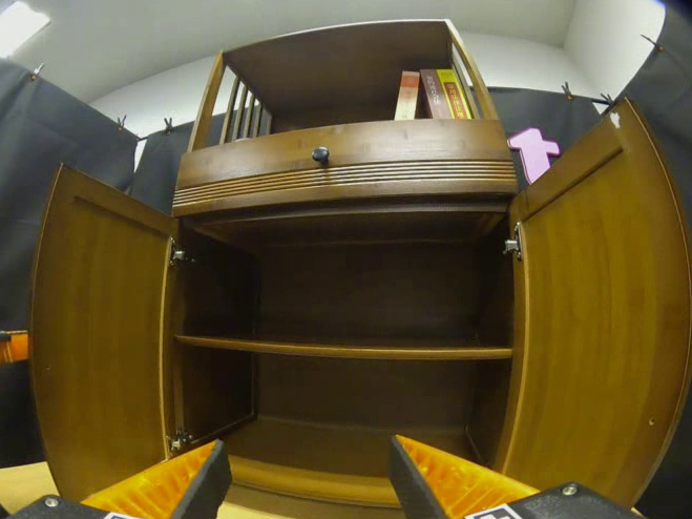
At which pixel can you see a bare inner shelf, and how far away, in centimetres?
(349, 350), 46.3 cm

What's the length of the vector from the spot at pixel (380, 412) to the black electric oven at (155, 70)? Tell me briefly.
No black electric oven in view, so I can't say.

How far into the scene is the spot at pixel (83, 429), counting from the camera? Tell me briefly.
27.8 cm, roughly.

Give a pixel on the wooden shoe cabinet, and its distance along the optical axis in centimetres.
(349, 179), 49.8 cm

